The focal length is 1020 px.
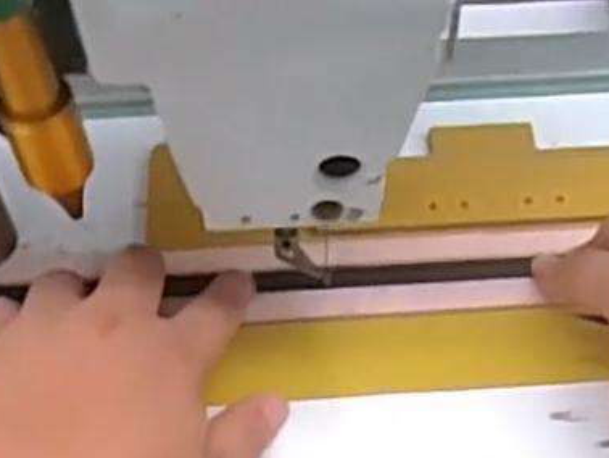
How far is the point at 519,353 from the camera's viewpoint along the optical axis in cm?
43.5

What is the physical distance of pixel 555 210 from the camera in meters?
0.472

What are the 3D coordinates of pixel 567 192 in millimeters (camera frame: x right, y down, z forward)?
(124, -17, 479)

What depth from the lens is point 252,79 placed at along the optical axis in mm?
324

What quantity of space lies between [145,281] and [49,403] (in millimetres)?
81

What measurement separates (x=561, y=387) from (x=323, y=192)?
0.139 m

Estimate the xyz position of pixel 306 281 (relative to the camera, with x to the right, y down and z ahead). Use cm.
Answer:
(0.1, 2.4, 45.8)

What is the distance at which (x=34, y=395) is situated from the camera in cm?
34.2

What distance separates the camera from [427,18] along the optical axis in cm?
30.4

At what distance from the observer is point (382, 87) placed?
1.083 ft

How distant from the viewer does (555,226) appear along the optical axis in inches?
18.37

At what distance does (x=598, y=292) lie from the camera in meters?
0.395

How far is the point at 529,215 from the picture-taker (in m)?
0.472

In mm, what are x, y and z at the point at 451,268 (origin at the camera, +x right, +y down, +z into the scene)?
(67, 18, 462)
